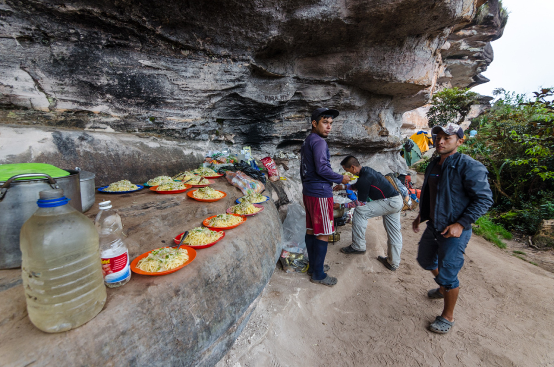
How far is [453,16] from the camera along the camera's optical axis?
500 cm

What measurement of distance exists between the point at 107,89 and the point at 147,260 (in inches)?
141

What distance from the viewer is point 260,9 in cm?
443

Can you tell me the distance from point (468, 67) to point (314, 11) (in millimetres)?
18492

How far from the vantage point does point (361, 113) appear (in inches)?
311

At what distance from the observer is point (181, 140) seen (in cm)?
511

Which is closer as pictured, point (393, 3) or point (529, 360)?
point (529, 360)

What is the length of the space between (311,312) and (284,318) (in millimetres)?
437

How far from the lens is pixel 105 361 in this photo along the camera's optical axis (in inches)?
47.0

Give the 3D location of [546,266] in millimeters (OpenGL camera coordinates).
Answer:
(5826, -1782, -5137)

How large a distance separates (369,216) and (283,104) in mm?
3608

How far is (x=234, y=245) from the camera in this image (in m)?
2.36

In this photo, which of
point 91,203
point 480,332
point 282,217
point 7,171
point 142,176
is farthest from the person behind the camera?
point 282,217

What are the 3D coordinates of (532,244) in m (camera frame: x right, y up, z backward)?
(6.55, -1.58, -6.11)

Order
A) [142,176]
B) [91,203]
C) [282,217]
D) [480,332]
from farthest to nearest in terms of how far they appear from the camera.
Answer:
[282,217] → [142,176] → [480,332] → [91,203]

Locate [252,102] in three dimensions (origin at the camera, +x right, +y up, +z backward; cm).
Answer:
(-59, 197, -580)

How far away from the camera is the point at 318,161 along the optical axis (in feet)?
10.5

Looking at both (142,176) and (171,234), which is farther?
(142,176)

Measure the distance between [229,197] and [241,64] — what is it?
3.18 metres

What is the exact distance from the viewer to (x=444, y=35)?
5914mm

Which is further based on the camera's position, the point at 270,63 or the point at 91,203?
the point at 270,63

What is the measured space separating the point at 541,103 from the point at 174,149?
11.5 m

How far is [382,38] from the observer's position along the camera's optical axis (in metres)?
5.55
